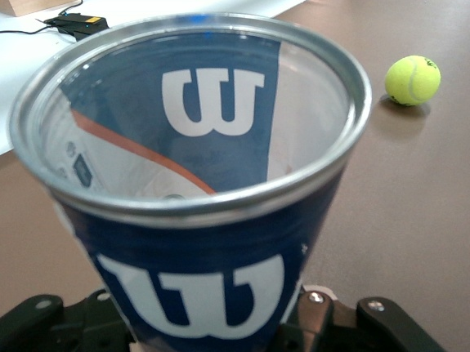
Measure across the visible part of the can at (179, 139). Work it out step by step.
True span ≈ 9.9 cm
Endpoints: (114, 300), (230, 14)
Span in the image = √((230 − 114)² + (300 − 14)²) = 309 px
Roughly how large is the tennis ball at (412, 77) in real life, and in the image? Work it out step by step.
True span ≈ 6.5 cm
Endpoints: (412, 55), (412, 104)
Span in the image = 104 − 55 = 49 px
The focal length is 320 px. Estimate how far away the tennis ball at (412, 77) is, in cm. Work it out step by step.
Depth = focal length × true span / span in the image = 320 × 6.5 / 49 = 42.4 cm
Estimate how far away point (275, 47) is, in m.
0.112
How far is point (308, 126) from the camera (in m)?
0.113
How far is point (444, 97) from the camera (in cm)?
46.2
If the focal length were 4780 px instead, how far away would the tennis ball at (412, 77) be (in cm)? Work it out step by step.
Depth = focal length × true span / span in the image = 4780 × 6.5 / 49 = 634.1 cm
